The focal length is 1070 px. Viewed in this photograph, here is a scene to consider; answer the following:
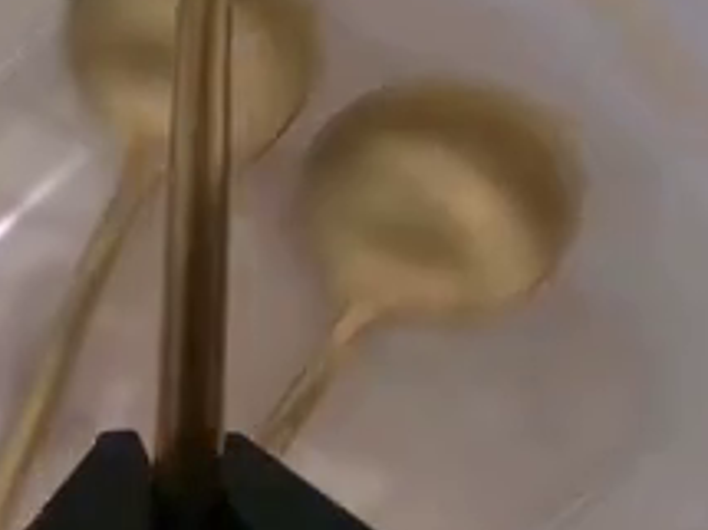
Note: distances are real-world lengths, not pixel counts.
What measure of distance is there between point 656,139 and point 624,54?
0.015 metres

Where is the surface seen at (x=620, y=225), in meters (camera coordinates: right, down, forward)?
(0.041, -0.006, 0.185)

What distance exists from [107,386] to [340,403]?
4.0cm

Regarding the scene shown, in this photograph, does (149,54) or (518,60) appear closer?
(149,54)

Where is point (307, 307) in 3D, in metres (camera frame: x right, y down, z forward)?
(-0.008, 0.007, 0.182)

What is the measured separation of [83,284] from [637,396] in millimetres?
92

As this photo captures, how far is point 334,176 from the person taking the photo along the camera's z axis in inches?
6.73

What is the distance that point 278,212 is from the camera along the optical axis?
0.181 metres

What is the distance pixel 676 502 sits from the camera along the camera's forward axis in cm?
18.8

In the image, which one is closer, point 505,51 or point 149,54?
point 149,54

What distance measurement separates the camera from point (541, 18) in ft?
0.602

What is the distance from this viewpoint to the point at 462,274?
0.171 m

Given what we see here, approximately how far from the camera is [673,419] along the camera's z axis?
0.187 metres

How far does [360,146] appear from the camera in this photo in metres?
0.170

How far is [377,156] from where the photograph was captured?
0.169 metres

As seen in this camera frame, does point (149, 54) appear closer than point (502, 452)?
Yes

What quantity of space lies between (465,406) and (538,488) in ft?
0.059
